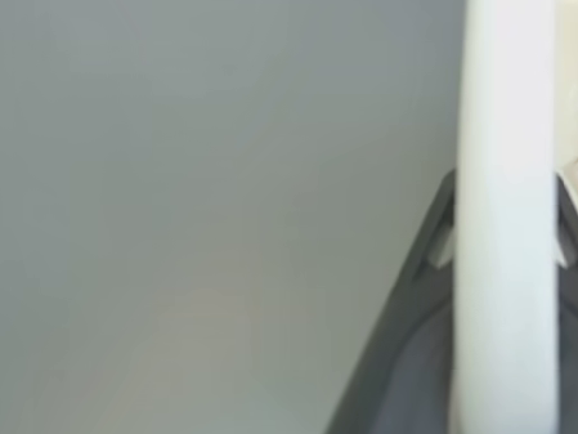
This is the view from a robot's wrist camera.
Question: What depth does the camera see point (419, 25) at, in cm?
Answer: 29.3

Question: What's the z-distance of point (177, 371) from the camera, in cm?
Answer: 31.0

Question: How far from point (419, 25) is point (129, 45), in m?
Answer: 0.130

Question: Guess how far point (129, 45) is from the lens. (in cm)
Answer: 30.5

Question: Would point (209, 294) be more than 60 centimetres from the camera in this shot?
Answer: no

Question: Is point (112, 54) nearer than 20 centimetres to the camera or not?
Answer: no

